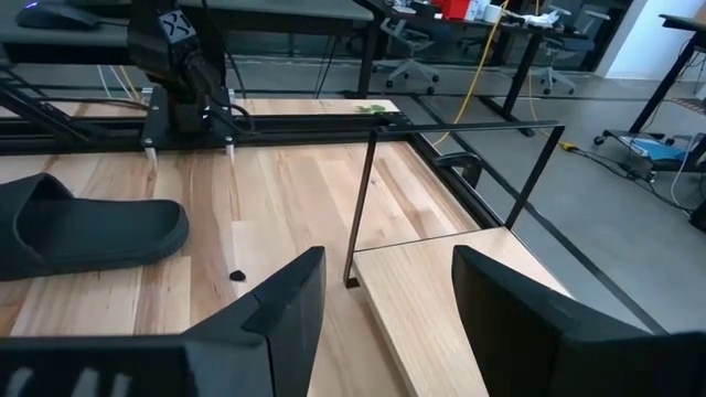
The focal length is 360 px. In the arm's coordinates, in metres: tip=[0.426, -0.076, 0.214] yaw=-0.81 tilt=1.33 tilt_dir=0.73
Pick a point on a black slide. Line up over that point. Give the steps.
Black slide: pixel (67, 235)
Where the gripper would land: below the picture
Offset right in the picture ≈ -0.268 m
Offset up in the picture ≈ 0.180 m
Picture right, in the arm's axes = (cos(yaw), sin(yaw)) = (cos(-0.81), sin(-0.81)) = (0.689, -0.724)
Picture up, in the arm's axes = (-sin(yaw), cos(yaw)) = (0.724, 0.689)
Move = offset right · picture right + offset up · picture up = -0.268 · (0.689, -0.724) + 0.180 · (0.724, 0.689) = (-0.054, 0.318) m
Goal = tip + move = (0.426, -0.076) + (-0.054, 0.318) = (0.372, 0.242) m
Length of the move = √((-0.054)² + 0.318²) = 0.323 m
Lined up before the move (within 0.02 m)? 0.323 ≥ 0.02, so no
